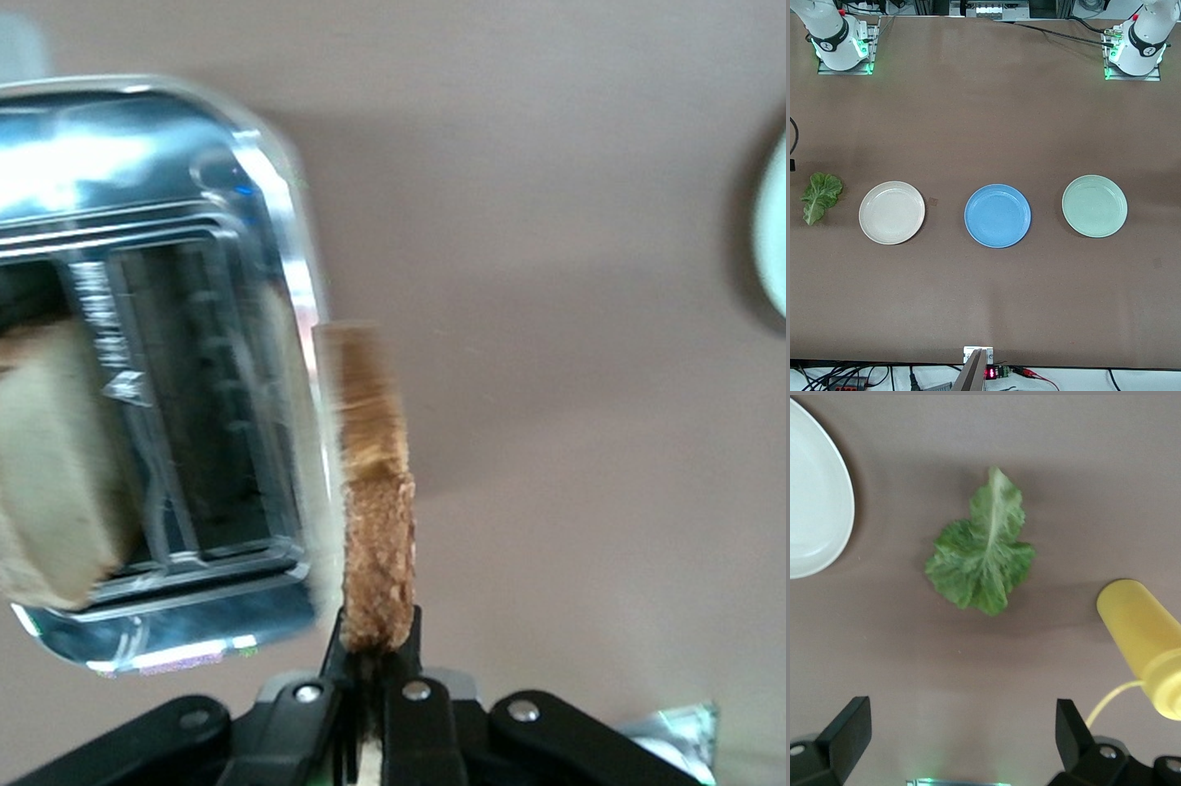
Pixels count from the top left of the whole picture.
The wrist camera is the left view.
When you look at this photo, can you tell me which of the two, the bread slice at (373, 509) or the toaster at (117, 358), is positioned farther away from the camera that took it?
the toaster

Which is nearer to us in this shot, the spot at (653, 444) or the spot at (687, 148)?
the spot at (687, 148)

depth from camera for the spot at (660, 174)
42.9 centimeters

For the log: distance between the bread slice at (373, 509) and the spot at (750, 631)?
60.7 centimeters

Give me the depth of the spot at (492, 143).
40.9 centimeters

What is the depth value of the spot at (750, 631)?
59.3 centimeters

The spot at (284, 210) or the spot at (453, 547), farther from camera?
the spot at (453, 547)

